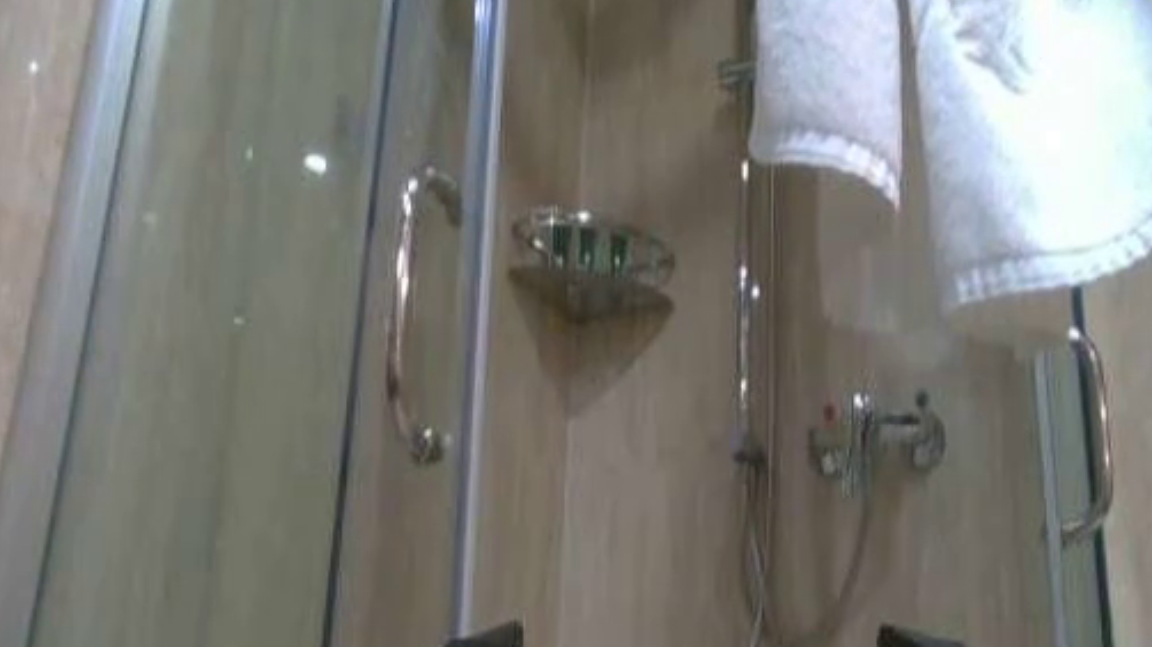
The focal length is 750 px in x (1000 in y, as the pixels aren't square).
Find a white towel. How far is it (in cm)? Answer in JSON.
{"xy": [827, 102], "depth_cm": 42.7}
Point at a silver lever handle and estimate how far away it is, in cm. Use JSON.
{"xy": [423, 439], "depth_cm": 47.2}
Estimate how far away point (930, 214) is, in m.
0.435
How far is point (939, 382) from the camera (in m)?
1.082
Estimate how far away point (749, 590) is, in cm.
114.2
